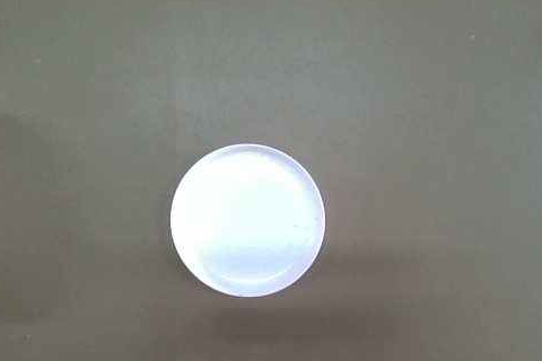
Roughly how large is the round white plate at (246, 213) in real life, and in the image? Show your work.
Actual size ≈ 18.6 cm
Edges: (171, 220), (324, 220)
Apparent size = 324 - 171 = 153 px
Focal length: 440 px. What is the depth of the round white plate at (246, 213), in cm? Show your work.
Distance from the camera = focal length · actual size / apparent size = 440 · 18.6 / 153 = 53.5 cm
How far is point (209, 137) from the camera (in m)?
0.52
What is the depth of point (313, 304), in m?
0.56
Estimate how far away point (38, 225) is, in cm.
53.9
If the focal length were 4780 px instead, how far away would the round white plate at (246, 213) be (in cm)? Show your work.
Distance from the camera = focal length · actual size / apparent size = 4780 · 18.6 / 153 = 581.1 cm
